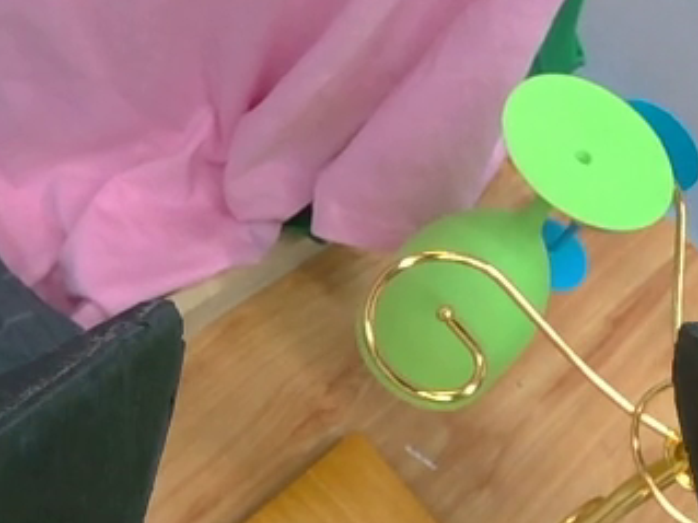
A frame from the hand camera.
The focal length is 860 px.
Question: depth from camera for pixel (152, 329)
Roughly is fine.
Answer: 14 centimetres

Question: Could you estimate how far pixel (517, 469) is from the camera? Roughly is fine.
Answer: 63 centimetres

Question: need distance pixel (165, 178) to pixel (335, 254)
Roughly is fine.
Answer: 15 centimetres

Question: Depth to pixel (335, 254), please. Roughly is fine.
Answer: 68 centimetres

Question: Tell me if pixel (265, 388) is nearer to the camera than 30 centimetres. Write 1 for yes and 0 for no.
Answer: 0

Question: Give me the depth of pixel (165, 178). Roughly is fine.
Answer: 59 centimetres

